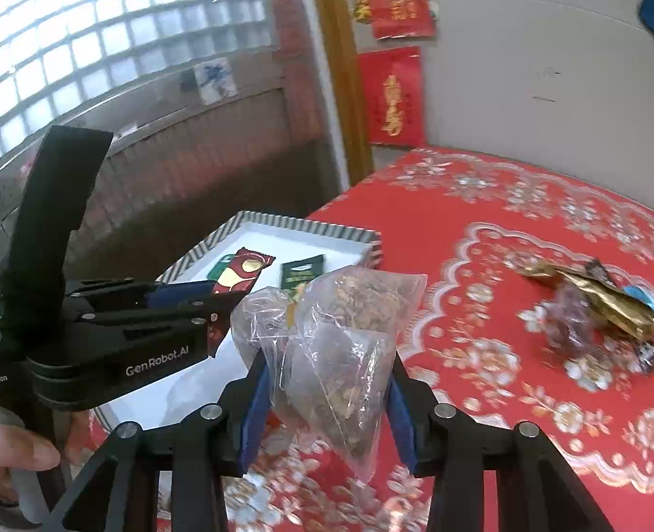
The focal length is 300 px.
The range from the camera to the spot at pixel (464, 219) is 37.8 centimeters.
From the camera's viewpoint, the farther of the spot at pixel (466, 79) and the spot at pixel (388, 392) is the spot at pixel (466, 79).
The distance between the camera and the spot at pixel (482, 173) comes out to 49.3 centimeters.
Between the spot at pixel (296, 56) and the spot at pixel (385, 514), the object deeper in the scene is the spot at pixel (296, 56).
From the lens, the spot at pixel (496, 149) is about 55.3 centimeters away.
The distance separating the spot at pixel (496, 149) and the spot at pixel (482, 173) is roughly 13.6 centimeters.
